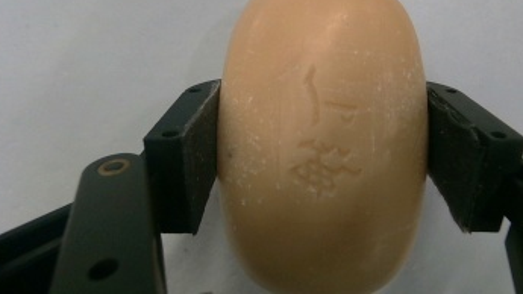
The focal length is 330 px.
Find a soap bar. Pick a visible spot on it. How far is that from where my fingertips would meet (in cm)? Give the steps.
Where the fingertips would meet: at (313, 98), depth ≈ 10.8 cm
Soap bar: at (323, 123), depth ≈ 7.5 cm
Forward = object depth − fingertip depth = 7.5 − 10.8 = -3.3 cm
Right of the fingertips ≈ 0.1 cm
Down from the fingertips ≈ 0.7 cm
Total distance = √(forward² + right² + down²) = √((-3.3)² + 0.1² + 0.7²) = 3.4 cm
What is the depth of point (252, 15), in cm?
8.6
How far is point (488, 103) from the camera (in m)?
0.116
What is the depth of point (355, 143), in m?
0.076
